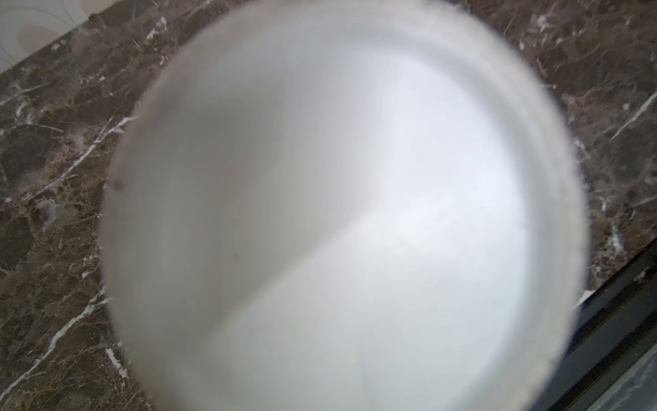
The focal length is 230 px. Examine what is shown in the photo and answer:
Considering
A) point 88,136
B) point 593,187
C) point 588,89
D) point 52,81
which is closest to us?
point 593,187

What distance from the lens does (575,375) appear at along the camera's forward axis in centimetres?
22.8

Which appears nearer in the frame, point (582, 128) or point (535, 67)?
point (582, 128)

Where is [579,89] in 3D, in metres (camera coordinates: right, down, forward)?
(0.322, -0.137, 0.292)

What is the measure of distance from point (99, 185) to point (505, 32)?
1.930ft

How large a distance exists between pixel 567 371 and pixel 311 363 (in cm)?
31.2

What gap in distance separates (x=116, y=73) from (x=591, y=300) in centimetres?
66.7

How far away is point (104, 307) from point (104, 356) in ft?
0.165

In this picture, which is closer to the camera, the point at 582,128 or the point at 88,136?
the point at 582,128

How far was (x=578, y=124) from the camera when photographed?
282 mm

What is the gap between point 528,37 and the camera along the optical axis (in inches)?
12.31

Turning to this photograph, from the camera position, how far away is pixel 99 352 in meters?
0.264

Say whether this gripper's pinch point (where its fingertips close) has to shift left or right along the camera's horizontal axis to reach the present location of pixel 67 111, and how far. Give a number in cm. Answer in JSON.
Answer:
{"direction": "left", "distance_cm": 38.0}

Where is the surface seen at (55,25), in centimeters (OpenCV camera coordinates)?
(-45.4, -28.4, 38.6)

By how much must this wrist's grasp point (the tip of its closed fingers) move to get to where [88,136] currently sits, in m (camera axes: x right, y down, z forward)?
(-0.337, -0.143, 0.233)

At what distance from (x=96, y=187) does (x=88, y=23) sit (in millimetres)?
272

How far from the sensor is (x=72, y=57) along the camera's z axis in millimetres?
360

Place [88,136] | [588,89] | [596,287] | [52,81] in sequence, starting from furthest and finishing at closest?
1. [52,81]
2. [88,136]
3. [588,89]
4. [596,287]

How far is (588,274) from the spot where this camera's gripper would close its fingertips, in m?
0.323

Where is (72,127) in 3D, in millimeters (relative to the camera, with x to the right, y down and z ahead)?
(-366, -106, 332)

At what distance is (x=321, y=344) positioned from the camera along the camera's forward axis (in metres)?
0.079

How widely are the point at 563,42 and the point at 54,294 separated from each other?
2.361 ft

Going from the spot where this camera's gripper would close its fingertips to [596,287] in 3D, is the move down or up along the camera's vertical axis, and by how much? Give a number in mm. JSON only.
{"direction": "down", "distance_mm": 30}

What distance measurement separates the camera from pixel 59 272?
0.287 metres

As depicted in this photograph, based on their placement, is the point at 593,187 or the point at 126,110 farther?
the point at 126,110

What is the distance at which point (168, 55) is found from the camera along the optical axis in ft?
1.142

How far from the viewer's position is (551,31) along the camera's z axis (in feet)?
1.024
